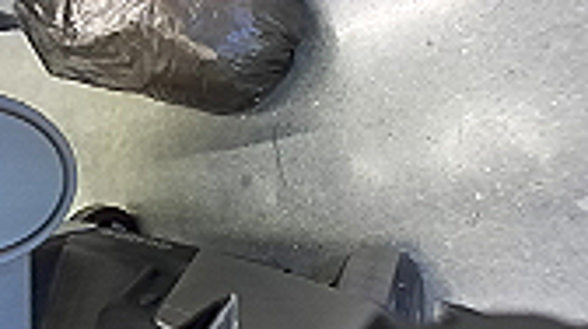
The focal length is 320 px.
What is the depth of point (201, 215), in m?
0.59
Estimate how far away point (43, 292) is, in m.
0.40
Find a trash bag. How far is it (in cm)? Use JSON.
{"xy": [194, 54], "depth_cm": 36.9}
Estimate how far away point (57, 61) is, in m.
0.41
